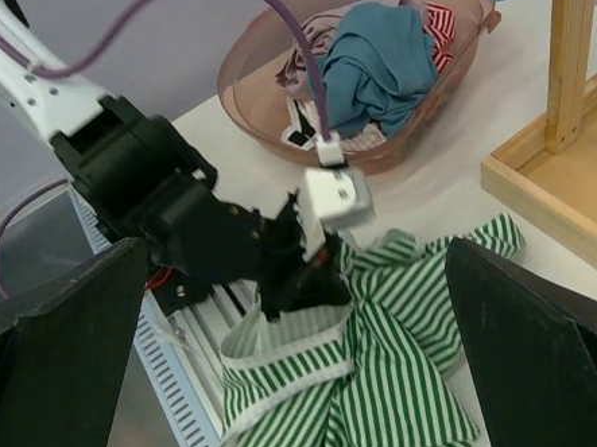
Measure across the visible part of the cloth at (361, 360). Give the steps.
Physical size ≈ 23.1 cm
Edge pixels: (221, 354), (452, 365)
Size in the image = √((452 - 221)² + (365 - 354)²) = 231 px
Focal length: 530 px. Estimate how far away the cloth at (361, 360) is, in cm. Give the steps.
Distance = focal length · physical size / size in the image = 530 · 23.1 / 231 = 53.0 cm
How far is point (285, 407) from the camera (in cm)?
51.5
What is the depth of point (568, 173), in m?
0.651
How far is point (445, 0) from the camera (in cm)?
84.3
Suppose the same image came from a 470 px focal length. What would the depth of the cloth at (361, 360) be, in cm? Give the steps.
Distance = focal length · physical size / size in the image = 470 · 23.1 / 231 = 47.0 cm
